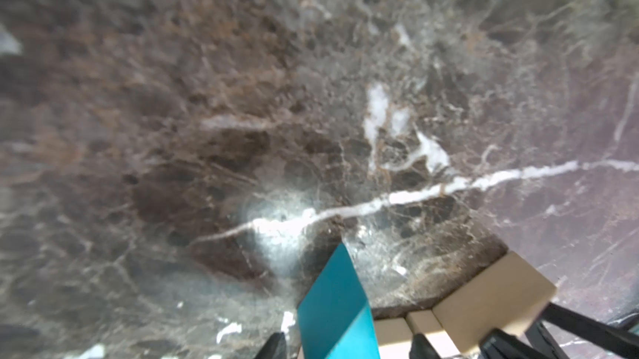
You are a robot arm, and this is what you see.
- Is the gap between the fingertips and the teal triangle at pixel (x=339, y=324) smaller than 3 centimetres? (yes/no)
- Yes
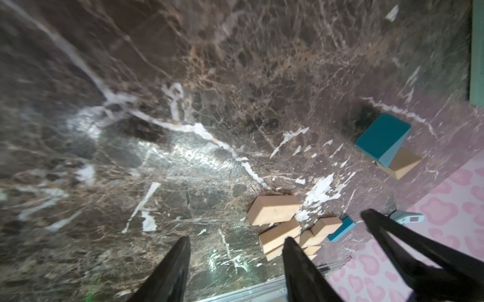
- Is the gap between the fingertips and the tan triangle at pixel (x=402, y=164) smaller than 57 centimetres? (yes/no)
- Yes
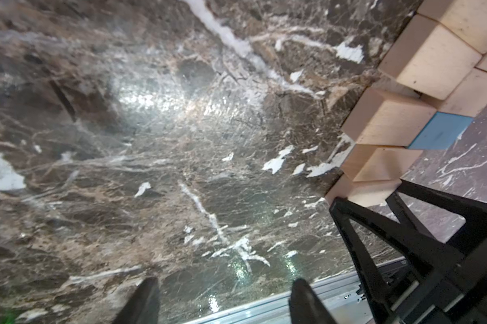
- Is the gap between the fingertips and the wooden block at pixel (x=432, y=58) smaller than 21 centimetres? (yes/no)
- Yes
